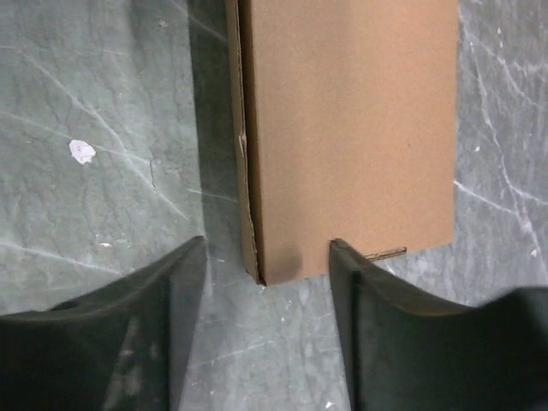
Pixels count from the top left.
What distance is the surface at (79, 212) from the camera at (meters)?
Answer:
0.149 m
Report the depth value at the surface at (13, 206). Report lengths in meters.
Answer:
0.138 m
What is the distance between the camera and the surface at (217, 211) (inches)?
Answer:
7.0 in
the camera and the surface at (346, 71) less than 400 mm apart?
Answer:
yes
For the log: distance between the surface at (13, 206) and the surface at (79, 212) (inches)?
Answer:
0.9 in
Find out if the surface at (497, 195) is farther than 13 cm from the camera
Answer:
yes
